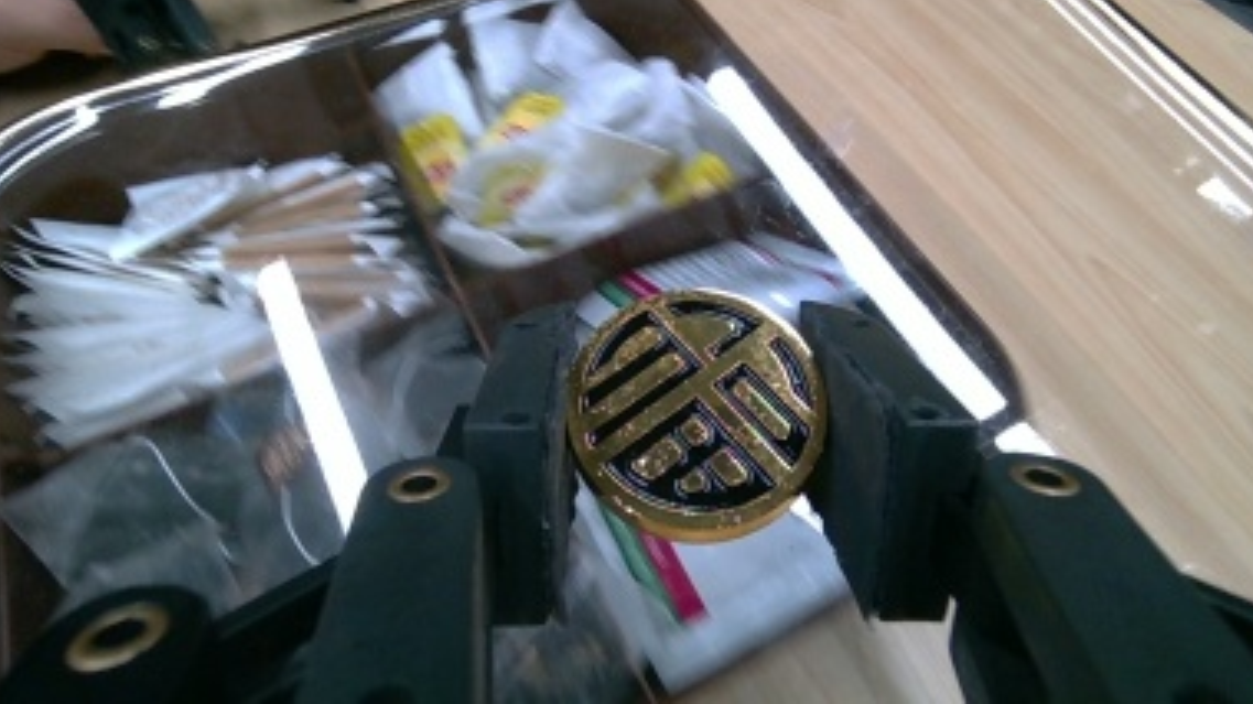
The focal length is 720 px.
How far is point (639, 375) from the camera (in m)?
0.090
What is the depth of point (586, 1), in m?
0.301
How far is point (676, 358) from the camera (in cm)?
9.1
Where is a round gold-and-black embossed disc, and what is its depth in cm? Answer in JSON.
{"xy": [695, 394], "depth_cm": 8.8}
